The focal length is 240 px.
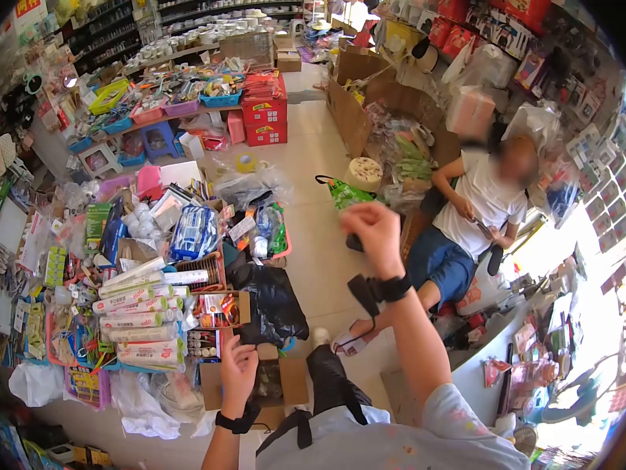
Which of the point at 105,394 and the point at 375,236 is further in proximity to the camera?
the point at 105,394

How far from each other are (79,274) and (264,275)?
3.465 feet

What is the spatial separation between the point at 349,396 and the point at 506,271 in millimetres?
1529

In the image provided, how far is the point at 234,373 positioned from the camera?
1.179 ft

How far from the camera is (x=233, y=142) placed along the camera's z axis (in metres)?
2.031

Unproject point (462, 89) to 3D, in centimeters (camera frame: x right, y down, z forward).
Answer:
(79.5, -75.8, 90.5)

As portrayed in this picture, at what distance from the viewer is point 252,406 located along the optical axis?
36.7 cm

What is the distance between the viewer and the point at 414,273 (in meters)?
1.094

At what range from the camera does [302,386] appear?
954 millimetres

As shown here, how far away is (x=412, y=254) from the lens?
1.159 meters

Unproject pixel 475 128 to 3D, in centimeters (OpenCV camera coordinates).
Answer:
(91.5, -59.3, 102.2)

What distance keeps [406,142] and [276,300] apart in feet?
4.924

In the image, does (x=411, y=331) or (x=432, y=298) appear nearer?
(x=411, y=331)

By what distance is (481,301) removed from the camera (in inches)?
49.42

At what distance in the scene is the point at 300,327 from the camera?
1148mm

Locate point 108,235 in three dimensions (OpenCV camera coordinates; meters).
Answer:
(-0.818, -0.004, 0.706)

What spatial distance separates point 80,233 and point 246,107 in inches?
60.66

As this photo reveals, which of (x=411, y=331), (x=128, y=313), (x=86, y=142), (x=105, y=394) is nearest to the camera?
(x=411, y=331)

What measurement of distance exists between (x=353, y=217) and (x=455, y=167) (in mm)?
1098

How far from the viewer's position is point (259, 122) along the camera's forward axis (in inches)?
73.67

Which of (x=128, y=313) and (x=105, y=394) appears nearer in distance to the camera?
(x=128, y=313)

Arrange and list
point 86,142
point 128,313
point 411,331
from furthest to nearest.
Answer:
point 86,142 > point 128,313 > point 411,331

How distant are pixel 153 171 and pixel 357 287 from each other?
136.4 cm
